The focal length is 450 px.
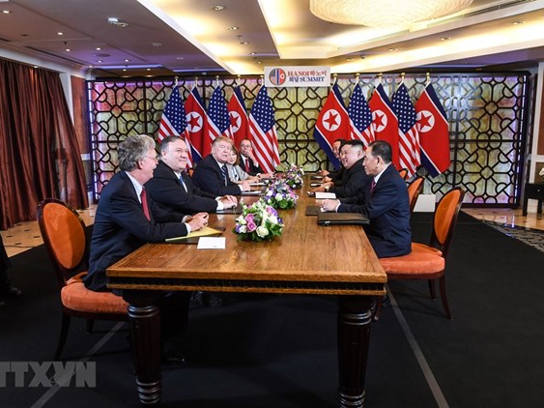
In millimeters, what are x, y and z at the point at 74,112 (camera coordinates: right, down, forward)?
(-3472, -1609, 7902)

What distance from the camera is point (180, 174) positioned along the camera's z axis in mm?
3346

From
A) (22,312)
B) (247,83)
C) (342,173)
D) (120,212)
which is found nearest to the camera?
(120,212)

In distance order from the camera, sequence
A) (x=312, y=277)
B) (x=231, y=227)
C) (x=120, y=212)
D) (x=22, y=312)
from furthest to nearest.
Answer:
(x=22, y=312), (x=231, y=227), (x=120, y=212), (x=312, y=277)

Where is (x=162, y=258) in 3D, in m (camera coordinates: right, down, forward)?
(-0.48, 0.24, 1.97)

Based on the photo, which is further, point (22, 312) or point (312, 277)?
point (22, 312)

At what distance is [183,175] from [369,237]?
160 centimetres

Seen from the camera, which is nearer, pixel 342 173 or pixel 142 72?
pixel 342 173

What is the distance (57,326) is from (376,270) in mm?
2319

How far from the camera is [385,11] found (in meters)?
4.03

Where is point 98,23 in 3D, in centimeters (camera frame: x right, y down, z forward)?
(-183, -190, 472)

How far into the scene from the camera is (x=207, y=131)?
7.75 meters

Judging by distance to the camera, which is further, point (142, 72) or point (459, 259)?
point (142, 72)

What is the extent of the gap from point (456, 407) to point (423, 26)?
18.4 ft

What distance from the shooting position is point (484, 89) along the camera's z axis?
7.73 meters

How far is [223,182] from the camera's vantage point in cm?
439

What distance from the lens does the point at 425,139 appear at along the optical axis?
25.1ft

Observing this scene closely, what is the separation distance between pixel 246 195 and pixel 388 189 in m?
1.65

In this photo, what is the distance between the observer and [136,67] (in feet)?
26.0

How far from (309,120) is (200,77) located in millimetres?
2110

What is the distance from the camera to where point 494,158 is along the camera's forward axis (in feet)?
26.1

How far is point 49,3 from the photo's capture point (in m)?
3.94

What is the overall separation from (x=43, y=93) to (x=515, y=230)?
736 cm
